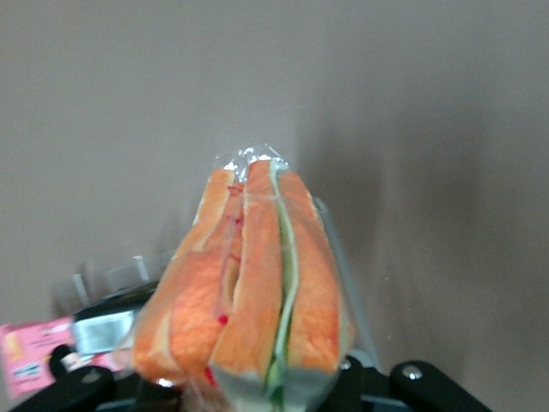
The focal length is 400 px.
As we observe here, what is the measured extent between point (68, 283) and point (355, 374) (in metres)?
0.358

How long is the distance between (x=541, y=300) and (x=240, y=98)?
32.2cm

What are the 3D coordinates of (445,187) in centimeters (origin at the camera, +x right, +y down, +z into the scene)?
(15.1, -1.6, 34.4)

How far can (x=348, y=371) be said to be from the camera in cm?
10.3

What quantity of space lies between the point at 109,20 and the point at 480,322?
1.424 ft

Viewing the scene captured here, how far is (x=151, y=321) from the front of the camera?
102 millimetres

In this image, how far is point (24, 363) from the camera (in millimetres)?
323

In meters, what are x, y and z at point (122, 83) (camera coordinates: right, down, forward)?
(-0.140, -0.113, 0.366)

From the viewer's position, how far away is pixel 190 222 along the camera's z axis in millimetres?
370

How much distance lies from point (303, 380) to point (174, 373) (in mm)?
30

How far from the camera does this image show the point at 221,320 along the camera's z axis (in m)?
0.096

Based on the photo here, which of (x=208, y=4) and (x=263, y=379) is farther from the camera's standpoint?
(x=208, y=4)

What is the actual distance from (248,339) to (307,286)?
2.1 centimetres

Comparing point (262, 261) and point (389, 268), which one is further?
point (389, 268)

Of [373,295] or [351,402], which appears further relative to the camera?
[373,295]

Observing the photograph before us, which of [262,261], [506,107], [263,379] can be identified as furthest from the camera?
[506,107]

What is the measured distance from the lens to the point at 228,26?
353mm

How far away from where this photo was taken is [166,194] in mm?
369

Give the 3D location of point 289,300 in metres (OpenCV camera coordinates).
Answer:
(0.004, 0.023, 0.099)

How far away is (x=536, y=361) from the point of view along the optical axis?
34.7cm

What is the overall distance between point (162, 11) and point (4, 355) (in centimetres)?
31.7

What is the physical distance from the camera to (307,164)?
355 mm

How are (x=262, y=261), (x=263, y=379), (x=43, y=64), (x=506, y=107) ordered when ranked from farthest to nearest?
(x=43, y=64) → (x=506, y=107) → (x=262, y=261) → (x=263, y=379)
